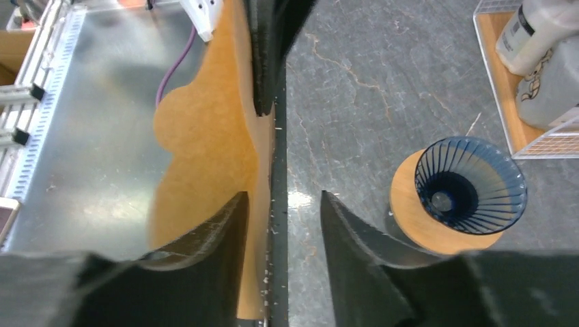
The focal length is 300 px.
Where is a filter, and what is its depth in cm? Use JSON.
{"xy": [469, 178], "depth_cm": 31.1}
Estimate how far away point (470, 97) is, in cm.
50.7
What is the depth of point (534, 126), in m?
0.46
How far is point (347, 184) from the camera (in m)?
0.48
